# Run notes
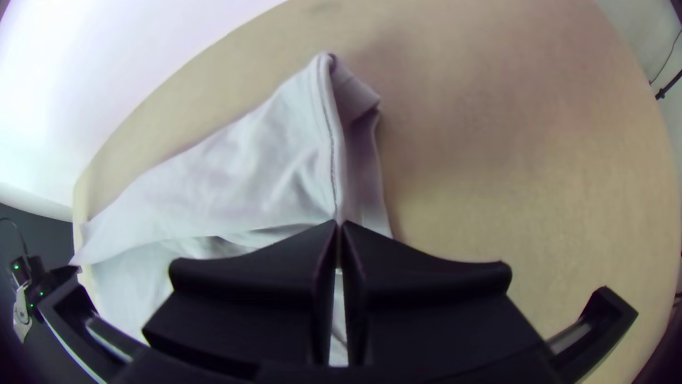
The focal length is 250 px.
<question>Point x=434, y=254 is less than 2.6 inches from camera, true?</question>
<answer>no</answer>
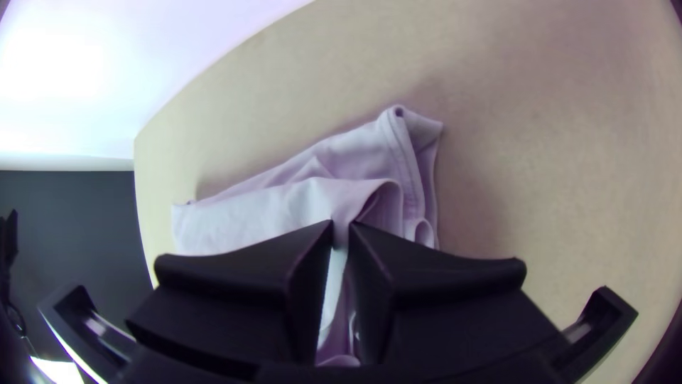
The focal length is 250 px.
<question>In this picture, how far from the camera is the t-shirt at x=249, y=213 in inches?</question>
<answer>about 6.6 inches</answer>
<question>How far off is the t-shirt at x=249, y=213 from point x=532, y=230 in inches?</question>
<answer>about 7.5 inches</answer>
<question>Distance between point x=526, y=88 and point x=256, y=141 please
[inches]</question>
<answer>about 8.8 inches</answer>
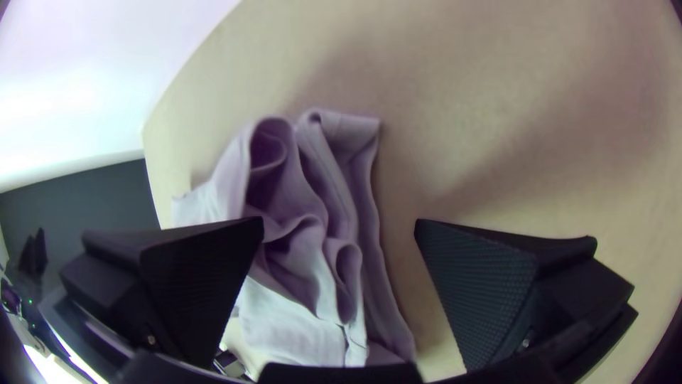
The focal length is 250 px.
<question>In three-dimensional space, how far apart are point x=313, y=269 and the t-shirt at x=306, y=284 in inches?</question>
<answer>about 0.4 inches</answer>
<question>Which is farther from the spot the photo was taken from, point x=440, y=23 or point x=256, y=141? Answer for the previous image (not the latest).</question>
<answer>point x=256, y=141</answer>
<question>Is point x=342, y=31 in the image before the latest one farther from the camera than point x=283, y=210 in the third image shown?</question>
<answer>yes</answer>
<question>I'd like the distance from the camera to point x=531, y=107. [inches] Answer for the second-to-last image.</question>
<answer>about 4.3 inches</answer>
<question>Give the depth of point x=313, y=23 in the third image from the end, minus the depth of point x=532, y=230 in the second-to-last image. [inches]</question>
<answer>3.1 inches</answer>
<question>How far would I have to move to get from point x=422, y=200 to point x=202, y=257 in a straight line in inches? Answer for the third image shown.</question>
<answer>about 4.0 inches</answer>
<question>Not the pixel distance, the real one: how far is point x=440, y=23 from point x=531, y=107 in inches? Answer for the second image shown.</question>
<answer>about 3.2 inches</answer>
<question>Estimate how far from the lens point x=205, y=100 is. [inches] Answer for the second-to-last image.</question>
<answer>about 11.0 inches</answer>
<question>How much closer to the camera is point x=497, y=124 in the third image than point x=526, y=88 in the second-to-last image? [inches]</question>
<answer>0.8 inches</answer>
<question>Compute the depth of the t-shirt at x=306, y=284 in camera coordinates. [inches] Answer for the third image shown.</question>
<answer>about 4.2 inches</answer>
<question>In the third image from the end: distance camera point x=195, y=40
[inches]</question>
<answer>about 9.2 inches</answer>
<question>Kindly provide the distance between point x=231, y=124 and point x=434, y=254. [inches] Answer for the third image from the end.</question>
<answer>about 6.8 inches</answer>
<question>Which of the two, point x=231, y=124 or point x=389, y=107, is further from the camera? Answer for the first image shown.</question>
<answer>point x=231, y=124</answer>
